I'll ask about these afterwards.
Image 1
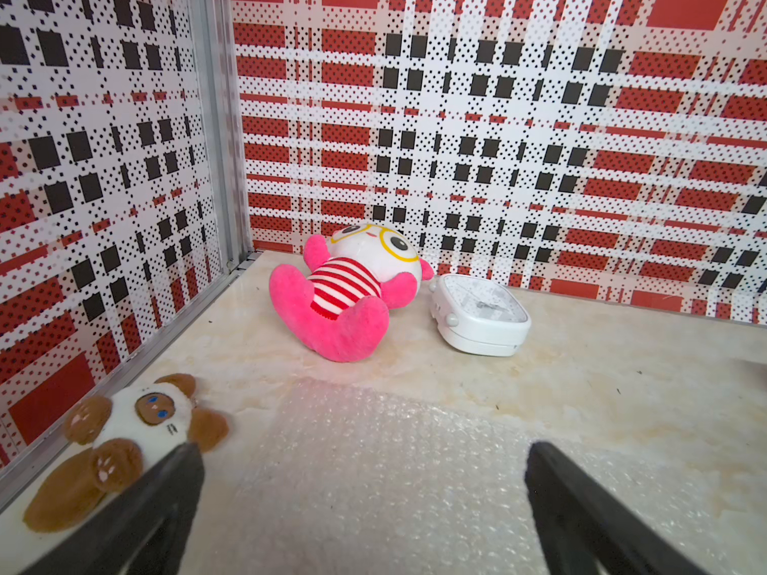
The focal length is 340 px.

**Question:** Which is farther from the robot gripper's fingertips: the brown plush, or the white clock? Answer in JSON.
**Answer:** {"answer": "white clock"}

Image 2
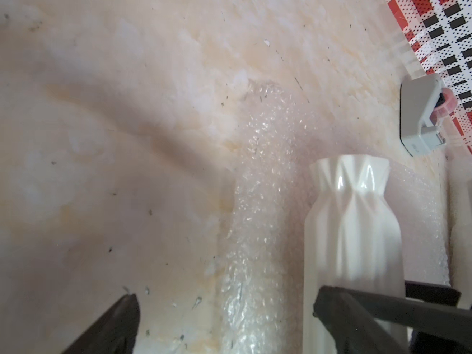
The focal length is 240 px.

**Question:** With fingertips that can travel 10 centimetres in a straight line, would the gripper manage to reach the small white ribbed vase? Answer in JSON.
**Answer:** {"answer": true}

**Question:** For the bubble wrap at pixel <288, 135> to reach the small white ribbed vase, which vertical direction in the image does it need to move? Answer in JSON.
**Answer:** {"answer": "down"}

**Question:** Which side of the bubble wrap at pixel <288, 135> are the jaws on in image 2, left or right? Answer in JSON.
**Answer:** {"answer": "left"}

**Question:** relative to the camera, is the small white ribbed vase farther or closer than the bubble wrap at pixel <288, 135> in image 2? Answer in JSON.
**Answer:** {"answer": "closer"}

